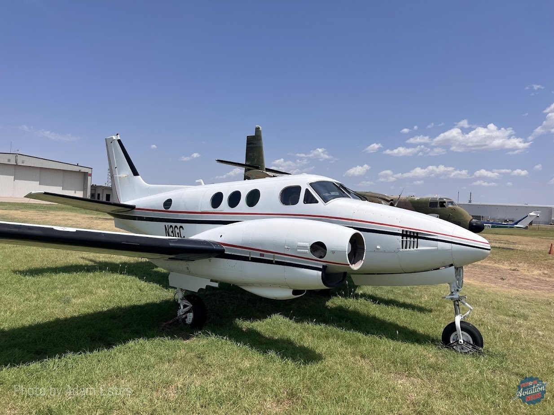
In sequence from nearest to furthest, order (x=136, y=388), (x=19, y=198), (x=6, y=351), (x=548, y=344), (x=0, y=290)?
(x=136, y=388) → (x=6, y=351) → (x=548, y=344) → (x=0, y=290) → (x=19, y=198)

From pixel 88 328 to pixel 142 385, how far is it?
7.25ft

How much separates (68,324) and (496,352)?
23.3 ft

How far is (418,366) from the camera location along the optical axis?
4.52m

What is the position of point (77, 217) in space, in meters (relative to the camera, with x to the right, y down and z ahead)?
(-17.78, 0.92, 28.25)

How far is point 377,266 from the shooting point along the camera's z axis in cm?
566

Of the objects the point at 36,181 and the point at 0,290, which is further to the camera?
the point at 36,181

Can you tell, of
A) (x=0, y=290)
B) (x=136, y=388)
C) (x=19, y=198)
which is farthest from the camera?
(x=19, y=198)

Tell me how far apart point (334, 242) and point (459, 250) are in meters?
2.06

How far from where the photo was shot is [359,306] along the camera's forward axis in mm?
7496

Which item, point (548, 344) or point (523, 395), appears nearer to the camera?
point (523, 395)

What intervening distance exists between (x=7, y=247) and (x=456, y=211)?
65.6 ft

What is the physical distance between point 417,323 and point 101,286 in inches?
287

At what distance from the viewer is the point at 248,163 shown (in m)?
22.3

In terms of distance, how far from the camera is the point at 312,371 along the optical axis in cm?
423

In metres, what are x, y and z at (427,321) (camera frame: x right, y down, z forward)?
(3.09, 2.35, 6.52)

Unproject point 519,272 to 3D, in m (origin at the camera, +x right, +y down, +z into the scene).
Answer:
(10.61, 2.83, 13.87)

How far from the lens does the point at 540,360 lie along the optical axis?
4934 mm

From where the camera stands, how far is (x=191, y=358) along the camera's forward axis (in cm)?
452

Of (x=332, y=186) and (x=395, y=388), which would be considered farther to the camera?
(x=332, y=186)

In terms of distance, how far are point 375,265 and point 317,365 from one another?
209cm

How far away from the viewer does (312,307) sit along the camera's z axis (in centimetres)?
726

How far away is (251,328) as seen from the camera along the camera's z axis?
228 inches
